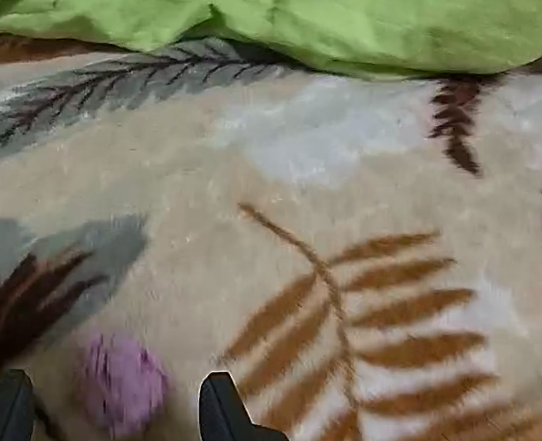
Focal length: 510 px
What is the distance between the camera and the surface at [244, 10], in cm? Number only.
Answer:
27.3
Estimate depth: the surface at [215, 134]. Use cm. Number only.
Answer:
22.9
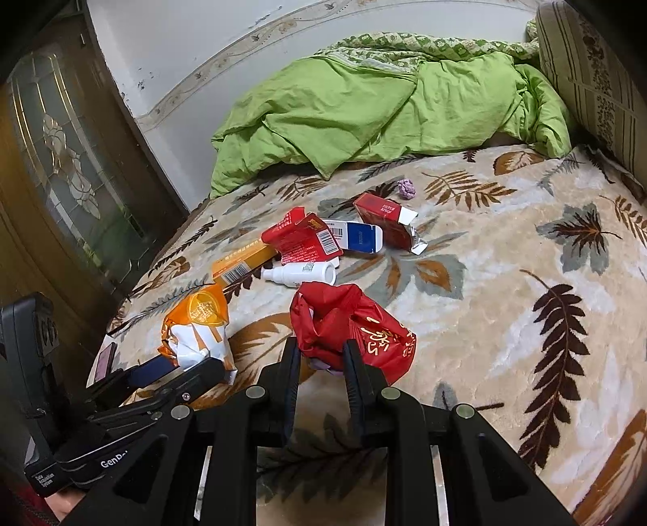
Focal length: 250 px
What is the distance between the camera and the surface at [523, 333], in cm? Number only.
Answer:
14.8
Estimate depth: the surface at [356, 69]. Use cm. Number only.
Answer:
45.0
